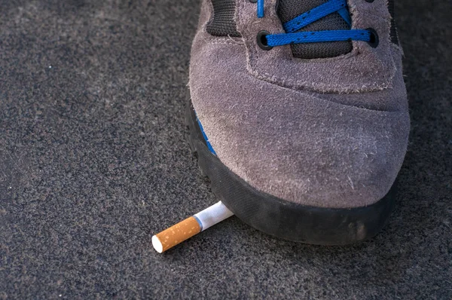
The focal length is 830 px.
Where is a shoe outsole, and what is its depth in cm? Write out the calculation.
Position in the image: (284, 209)
Opposite edges: (190, 146), (371, 237)
Size in pixels = sqrt((371 - 190)^2 + (237 - 146)^2) = 203 px
True size: about 9.0 cm
Depth = focal length * true size / size in pixels = 830 * 9.0 / 203 = 36.8 cm
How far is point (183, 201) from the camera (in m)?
0.402
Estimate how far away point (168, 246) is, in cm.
37.5
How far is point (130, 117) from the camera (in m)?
0.438
